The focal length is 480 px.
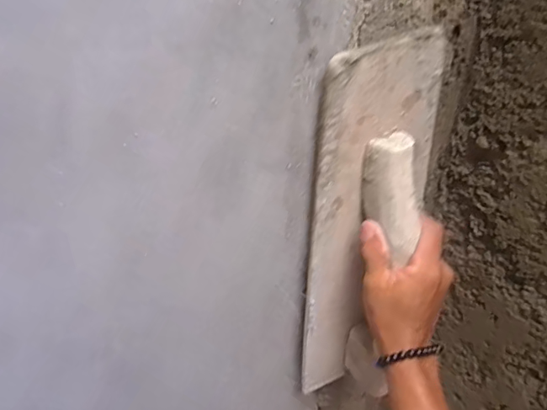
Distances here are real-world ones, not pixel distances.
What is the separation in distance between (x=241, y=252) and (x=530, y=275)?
274 millimetres

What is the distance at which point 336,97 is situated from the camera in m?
0.367

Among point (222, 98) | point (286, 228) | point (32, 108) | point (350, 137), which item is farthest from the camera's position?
point (286, 228)

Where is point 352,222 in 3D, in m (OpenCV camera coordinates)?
(0.074, 0.017, 0.455)

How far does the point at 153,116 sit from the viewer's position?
12.60 inches

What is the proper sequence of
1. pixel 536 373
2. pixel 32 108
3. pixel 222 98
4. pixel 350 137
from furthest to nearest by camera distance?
pixel 536 373, pixel 350 137, pixel 222 98, pixel 32 108

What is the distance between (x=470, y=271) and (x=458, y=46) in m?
0.238

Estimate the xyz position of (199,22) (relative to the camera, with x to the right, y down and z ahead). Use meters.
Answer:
(-0.047, -0.117, 0.300)

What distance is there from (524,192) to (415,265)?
119 mm

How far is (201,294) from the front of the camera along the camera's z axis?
0.439 m

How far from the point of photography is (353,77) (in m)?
0.362

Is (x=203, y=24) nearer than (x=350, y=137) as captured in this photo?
Yes

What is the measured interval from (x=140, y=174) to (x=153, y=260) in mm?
85

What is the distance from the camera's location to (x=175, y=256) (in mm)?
399

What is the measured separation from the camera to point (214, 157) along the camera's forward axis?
0.365 metres

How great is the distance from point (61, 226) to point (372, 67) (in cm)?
25.9

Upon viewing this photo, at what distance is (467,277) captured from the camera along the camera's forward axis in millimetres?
525

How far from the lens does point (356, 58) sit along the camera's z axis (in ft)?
1.162

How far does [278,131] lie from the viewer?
379 millimetres

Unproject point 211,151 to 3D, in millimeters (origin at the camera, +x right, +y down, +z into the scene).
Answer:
(-47, -40, 361)

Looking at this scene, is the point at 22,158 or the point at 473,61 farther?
the point at 473,61

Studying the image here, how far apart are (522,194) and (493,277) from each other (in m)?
0.106

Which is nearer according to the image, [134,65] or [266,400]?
[134,65]
